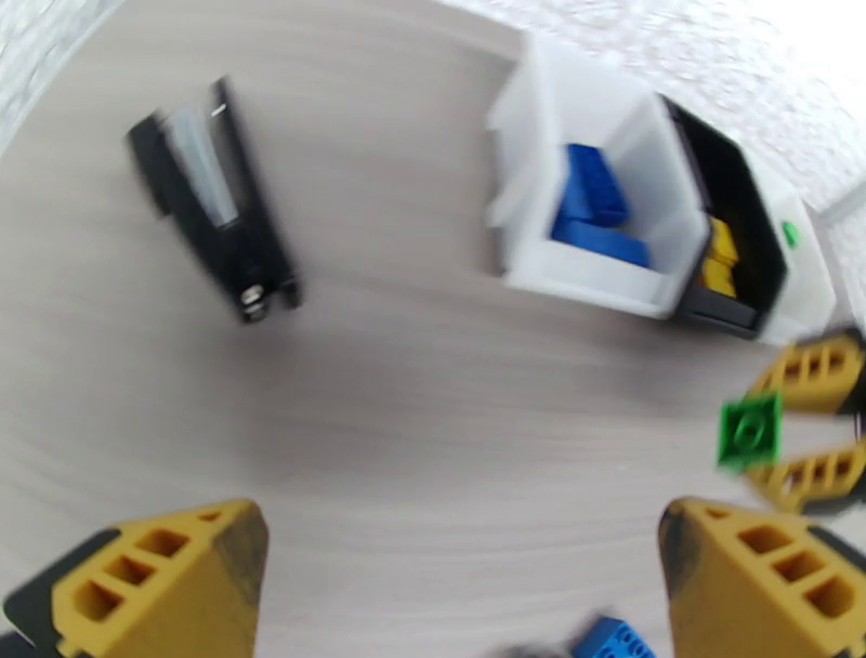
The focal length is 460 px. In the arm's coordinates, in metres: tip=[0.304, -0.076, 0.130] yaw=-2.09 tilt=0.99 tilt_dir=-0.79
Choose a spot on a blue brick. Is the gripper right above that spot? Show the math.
Blue brick: at (612, 639)
Where the gripper would land: (361, 525)
Offset right in the image ≈ 0.133 m
Offset up in the image ≈ -0.075 m
Image right, in the arm's axes = (cos(yaw), sin(yaw)) = (cos(-2.09), sin(-2.09)) = (-0.496, -0.868)
Image up, in the arm's axes = (-sin(yaw), cos(yaw)) = (0.868, -0.496)
Move = offset right × image right + offset up × image up = 0.133 × (-0.496, -0.868) + (-0.075) × (0.868, -0.496) = (-0.131, -0.078) m
Goal = tip + move = (0.304, -0.076) + (-0.131, -0.078) = (0.173, -0.154) m
Distance to move = √((-0.131)² + (-0.078)²) = 0.152 m
Lined up (within 0.02 m)? 0.152 ≥ 0.02, so no
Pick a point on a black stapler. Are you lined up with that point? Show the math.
Black stapler: at (191, 154)
Where the gripper would land: (361, 525)
Offset right in the image ≈ -0.118 m
Offset up in the image ≈ 0.171 m
Image right, in the arm's axes = (cos(yaw), sin(yaw)) = (cos(-2.09), sin(-2.09)) = (-0.496, -0.868)
Image up, in the arm's axes = (-sin(yaw), cos(yaw)) = (0.868, -0.496)
Move = offset right × image right + offset up × image up = -0.118 × (-0.496, -0.868) + 0.171 × (0.868, -0.496) = (0.207, 0.018) m
Goal = tip + move = (0.304, -0.076) + (0.207, 0.018) = (0.511, -0.058) m
Distance to move = √(0.207² + 0.018²) = 0.208 m
Lined up (within 0.02 m)? 0.208 ≥ 0.02, so no
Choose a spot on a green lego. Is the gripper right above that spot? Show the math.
Green lego: at (750, 423)
Where the gripper would land: (361, 525)
Offset right in the image ≈ 0.145 m
Offset up in the image ≈ 0.032 m
Image right, in the arm's axes = (cos(yaw), sin(yaw)) = (cos(-2.09), sin(-2.09)) = (-0.496, -0.868)
Image up, in the arm's axes = (-sin(yaw), cos(yaw)) = (0.868, -0.496)
Move = offset right × image right + offset up × image up = 0.145 × (-0.496, -0.868) + 0.032 × (0.868, -0.496) = (-0.044, -0.142) m
Goal = tip + move = (0.304, -0.076) + (-0.044, -0.142) = (0.260, -0.218) m
Distance to move = √((-0.044)² + (-0.142)²) = 0.149 m
Lined up (within 0.02 m)? 0.149 ≥ 0.02, so no
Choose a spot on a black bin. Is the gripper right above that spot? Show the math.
Black bin: at (720, 170)
Where the gripper would land: (361, 525)
Offset right in the image ≈ 0.295 m
Offset up in the image ≈ 0.285 m
Image right, in the arm's axes = (cos(yaw), sin(yaw)) = (cos(-2.09), sin(-2.09)) = (-0.496, -0.868)
Image up, in the arm's axes = (-sin(yaw), cos(yaw)) = (0.868, -0.496)
Move = offset right × image right + offset up × image up = 0.295 × (-0.496, -0.868) + 0.285 × (0.868, -0.496) = (0.101, -0.397) m
Goal = tip + move = (0.304, -0.076) + (0.101, -0.397) = (0.405, -0.473) m
Distance to move = √(0.101² + (-0.397)²) = 0.410 m
Lined up (within 0.02 m)? 0.410 ≥ 0.02, so no
